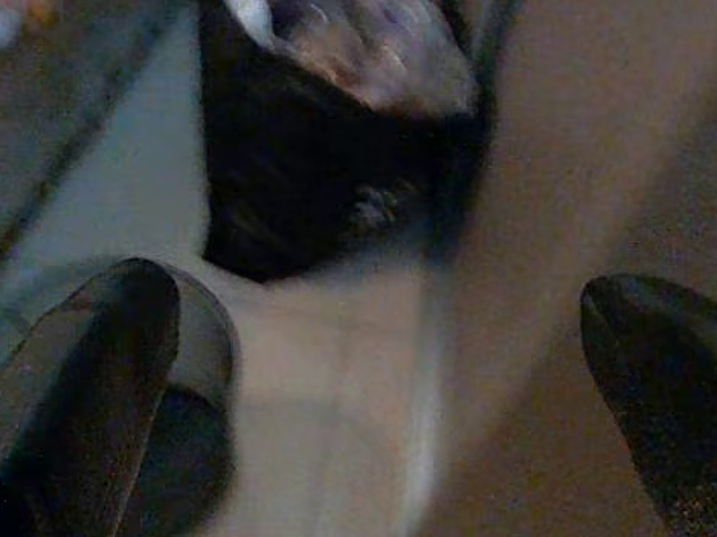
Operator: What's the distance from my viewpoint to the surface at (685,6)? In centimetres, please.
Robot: 38.3 cm or so.
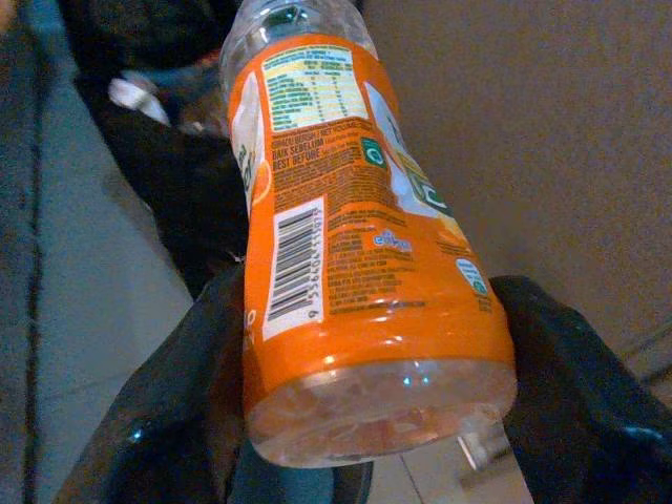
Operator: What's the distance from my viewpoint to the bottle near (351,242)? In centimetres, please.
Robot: 7.3 cm or so.
